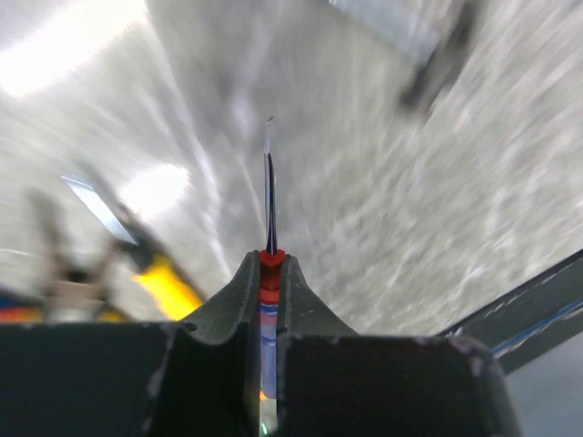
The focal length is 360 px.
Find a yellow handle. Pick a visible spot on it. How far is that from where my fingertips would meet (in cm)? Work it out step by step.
Where the fingertips would meet: at (276, 263), depth ≈ 14.9 cm
Yellow handle: at (177, 299), depth ≈ 21.0 cm
Ahead = object depth - fingertip depth = 21.0 - 14.9 = 6.1 cm
Right of the fingertips ≈ -6.1 cm
Down from the fingertips ≈ 2.9 cm
Distance = √(ahead² + right² + down²) = √(6.1² + (-6.1)² + 2.9²) = 9.1 cm
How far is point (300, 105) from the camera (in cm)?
18.8
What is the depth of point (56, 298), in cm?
19.6
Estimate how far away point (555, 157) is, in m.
0.25
